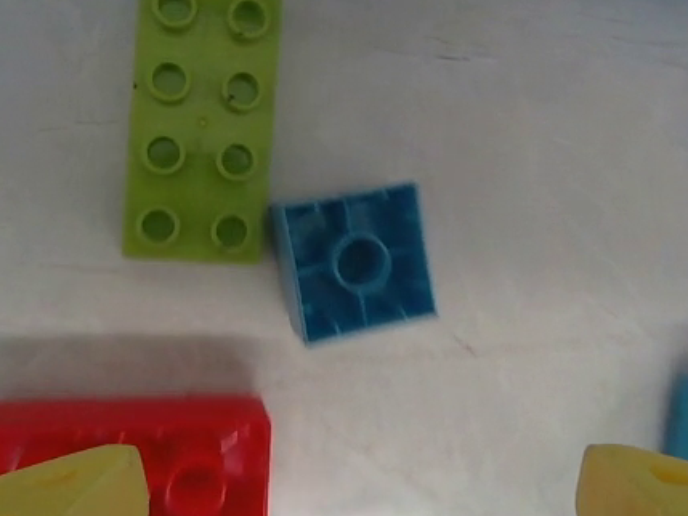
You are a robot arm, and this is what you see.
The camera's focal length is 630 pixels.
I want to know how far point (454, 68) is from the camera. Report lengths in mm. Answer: Around 166 mm.
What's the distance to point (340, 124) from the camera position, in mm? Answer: Around 160 mm.
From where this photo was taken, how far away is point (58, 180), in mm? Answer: Around 145 mm.
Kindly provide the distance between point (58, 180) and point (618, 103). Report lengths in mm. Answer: Around 151 mm.
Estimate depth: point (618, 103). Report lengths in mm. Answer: Around 179 mm.
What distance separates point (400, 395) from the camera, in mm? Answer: Around 171 mm.
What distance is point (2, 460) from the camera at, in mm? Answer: Around 127 mm.
